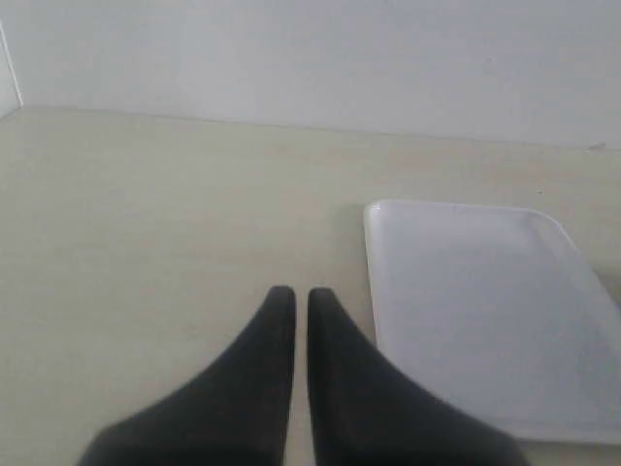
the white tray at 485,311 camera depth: 372 millimeters
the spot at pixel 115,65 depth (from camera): 594 millimeters
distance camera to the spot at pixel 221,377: 78 millimeters
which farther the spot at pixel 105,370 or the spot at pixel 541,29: The spot at pixel 541,29
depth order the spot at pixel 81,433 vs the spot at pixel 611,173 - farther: The spot at pixel 611,173
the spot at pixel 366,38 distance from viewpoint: 552 millimeters
